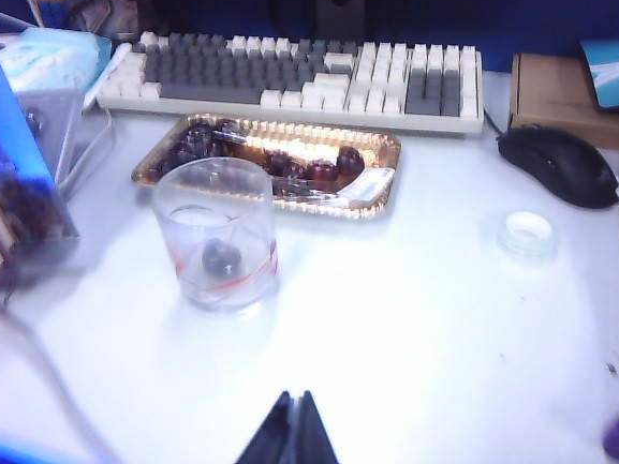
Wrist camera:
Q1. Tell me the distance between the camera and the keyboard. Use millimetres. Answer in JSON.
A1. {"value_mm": 547}

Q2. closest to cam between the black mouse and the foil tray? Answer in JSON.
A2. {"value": "black mouse"}

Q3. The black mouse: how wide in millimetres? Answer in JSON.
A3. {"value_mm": 55}

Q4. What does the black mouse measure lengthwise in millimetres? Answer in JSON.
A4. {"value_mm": 116}

